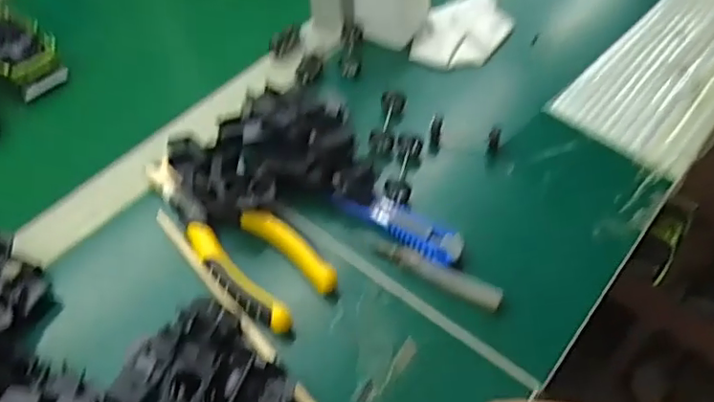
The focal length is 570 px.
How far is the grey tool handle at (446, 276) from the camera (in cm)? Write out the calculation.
Edges: (373, 245), (501, 302)
Actual size across the view ≈ 9.1 cm
Apparent size = √((501 − 373)² + (302 − 245)²) = 140 px
Distance = focal length × actual size / apparent size = 570 × 9.1 / 140 = 37.0 cm
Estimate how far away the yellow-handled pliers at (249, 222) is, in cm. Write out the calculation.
Edges: (145, 170), (291, 315)
Actual size across the view ≈ 14.0 cm
Apparent size = √((291 − 145)² + (315 − 170)²) = 206 px
Distance = focal length × actual size / apparent size = 570 × 14.0 / 206 = 38.7 cm
